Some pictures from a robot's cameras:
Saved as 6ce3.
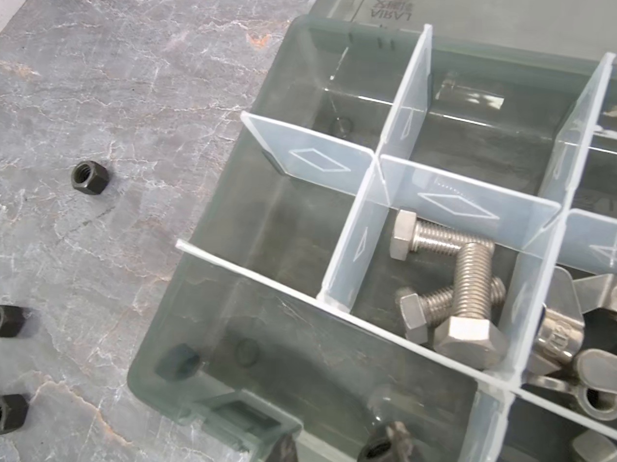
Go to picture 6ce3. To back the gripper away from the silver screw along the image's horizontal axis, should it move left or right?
left
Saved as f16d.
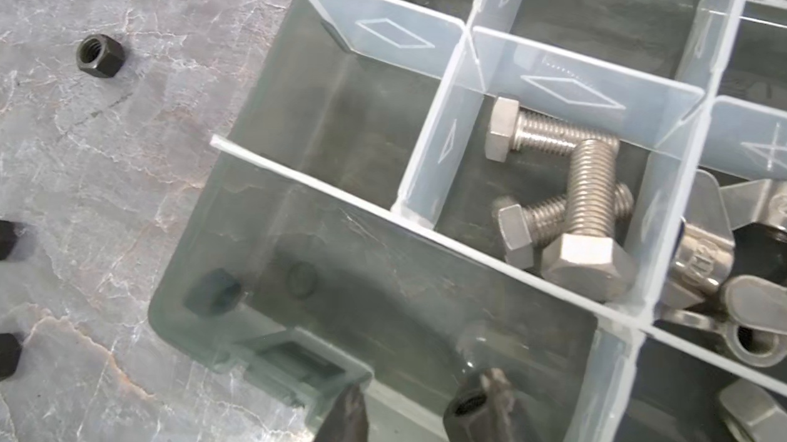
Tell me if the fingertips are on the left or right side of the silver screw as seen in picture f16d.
left
